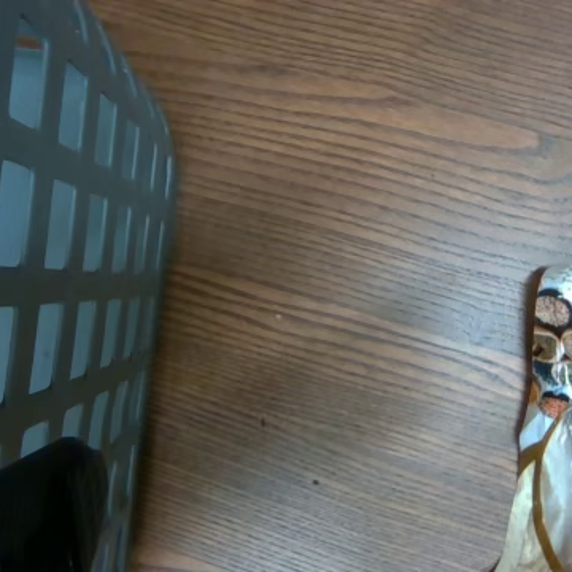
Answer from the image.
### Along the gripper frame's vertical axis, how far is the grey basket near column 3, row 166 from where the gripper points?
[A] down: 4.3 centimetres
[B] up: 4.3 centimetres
B

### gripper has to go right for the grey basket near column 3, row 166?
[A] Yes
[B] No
B

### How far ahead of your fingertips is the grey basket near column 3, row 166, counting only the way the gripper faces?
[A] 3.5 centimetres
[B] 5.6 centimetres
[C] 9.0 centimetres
B

